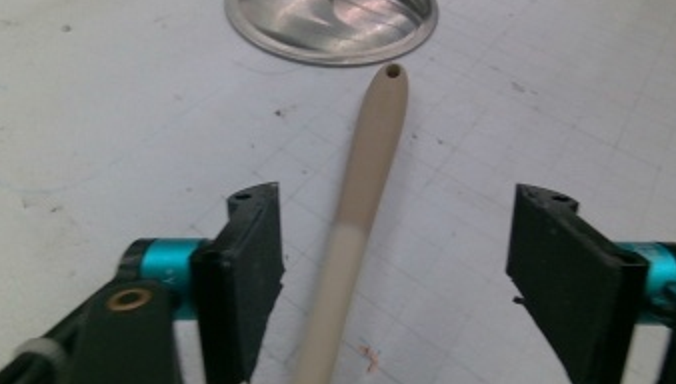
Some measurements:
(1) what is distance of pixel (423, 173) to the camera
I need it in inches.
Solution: 8.6 inches
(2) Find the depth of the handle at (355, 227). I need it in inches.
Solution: 7.6 inches
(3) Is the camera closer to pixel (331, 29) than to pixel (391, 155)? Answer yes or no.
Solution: no
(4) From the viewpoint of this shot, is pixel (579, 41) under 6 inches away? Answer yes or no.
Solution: no
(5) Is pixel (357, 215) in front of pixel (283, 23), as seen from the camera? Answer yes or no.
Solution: yes
